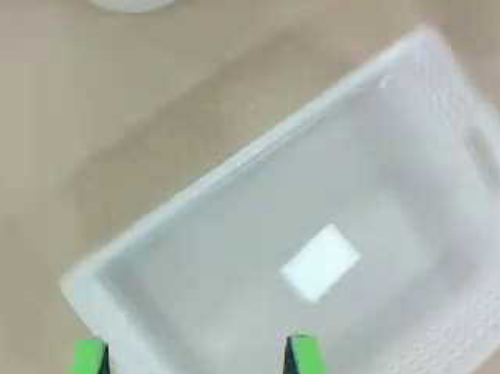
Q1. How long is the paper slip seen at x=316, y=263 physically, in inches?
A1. 2.1 inches

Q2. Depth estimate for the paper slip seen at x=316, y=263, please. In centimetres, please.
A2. 40.9 centimetres

